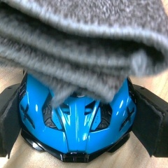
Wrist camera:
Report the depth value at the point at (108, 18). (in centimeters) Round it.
Somewhere near 6 centimeters.
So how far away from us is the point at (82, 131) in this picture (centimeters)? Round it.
It's roughly 7 centimeters from the lens.
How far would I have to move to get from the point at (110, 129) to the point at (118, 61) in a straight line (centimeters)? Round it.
Around 3 centimeters, point to point.
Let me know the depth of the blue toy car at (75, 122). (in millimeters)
Looks like 72 millimeters.
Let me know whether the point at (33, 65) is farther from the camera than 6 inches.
No
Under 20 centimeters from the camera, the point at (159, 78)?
Yes
